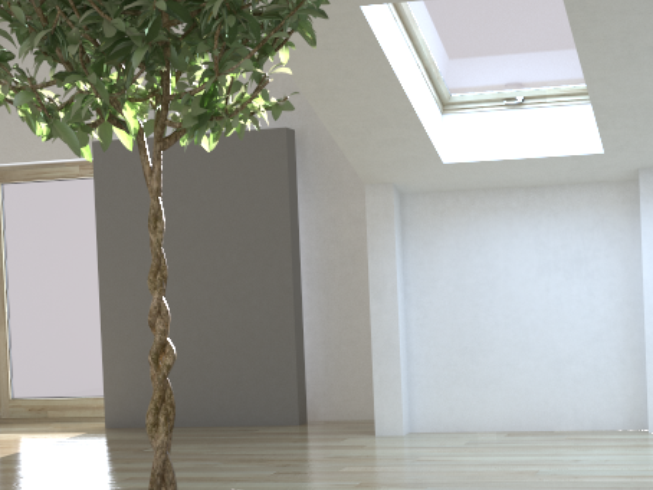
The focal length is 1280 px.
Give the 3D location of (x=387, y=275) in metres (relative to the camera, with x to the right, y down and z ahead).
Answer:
(0.42, 0.21, 8.68)

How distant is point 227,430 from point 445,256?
7.11 ft

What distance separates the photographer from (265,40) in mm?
2469

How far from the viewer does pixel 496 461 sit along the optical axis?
7132 millimetres

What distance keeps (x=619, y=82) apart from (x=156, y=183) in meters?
5.02

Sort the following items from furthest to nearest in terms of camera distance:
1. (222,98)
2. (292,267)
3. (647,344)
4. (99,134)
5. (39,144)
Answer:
(39,144), (292,267), (647,344), (99,134), (222,98)

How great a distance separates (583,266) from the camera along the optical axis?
27.6 feet

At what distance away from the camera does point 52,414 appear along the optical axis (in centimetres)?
1085

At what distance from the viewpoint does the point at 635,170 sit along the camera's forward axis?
26.8ft

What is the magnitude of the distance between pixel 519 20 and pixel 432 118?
3.16 ft

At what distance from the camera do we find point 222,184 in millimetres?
9842

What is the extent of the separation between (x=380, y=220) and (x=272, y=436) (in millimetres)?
1711

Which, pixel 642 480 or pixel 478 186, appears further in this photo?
pixel 478 186

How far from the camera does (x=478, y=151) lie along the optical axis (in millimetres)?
8256

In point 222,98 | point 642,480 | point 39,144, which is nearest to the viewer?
point 222,98

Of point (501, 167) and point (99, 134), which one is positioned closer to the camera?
point (99, 134)

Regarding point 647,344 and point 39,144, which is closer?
point 647,344

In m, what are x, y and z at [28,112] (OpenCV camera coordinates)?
(-0.59, -0.26, 2.61)

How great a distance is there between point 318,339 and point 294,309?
0.41 meters

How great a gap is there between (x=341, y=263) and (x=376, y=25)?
316 cm

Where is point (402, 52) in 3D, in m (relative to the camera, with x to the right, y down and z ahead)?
(0.44, -1.12, 7.47)

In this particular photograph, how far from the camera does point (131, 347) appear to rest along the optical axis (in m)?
10.1

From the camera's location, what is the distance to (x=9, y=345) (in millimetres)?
11011
